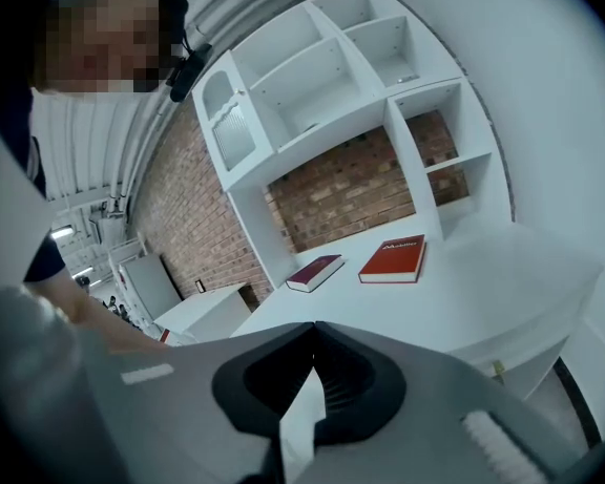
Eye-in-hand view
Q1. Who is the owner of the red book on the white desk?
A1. The photo does not show who owns the red book.

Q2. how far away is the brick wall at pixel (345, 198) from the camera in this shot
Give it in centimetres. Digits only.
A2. 76.0

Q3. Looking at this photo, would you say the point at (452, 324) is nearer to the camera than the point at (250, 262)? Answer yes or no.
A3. yes

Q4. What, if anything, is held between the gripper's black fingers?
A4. Nothing.

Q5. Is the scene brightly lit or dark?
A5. Brightly lit.

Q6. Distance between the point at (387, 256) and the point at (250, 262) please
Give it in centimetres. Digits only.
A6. 97.2

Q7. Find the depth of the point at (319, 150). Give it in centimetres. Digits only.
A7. 63.3

